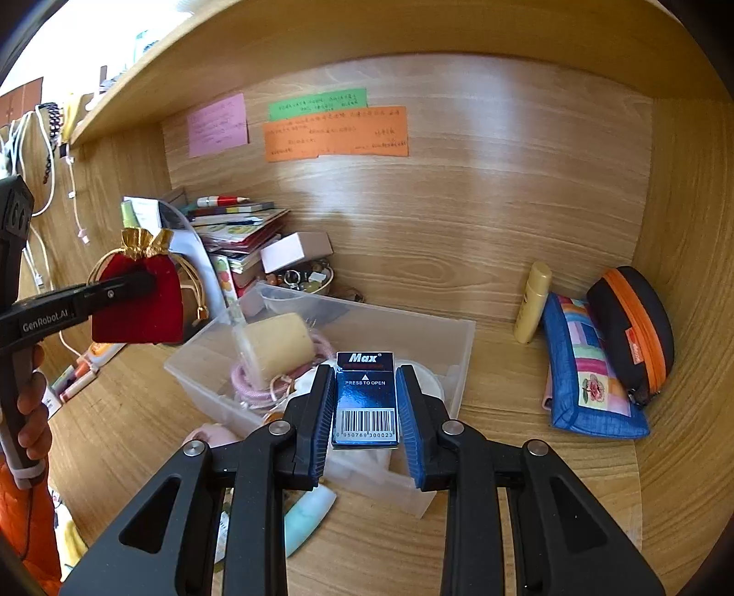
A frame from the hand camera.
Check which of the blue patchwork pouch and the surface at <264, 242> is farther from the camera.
the surface at <264, 242>
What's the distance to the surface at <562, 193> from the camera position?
25.2 centimeters
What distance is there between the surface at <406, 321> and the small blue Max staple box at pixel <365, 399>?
17.0 centimeters
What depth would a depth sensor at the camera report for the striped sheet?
not found
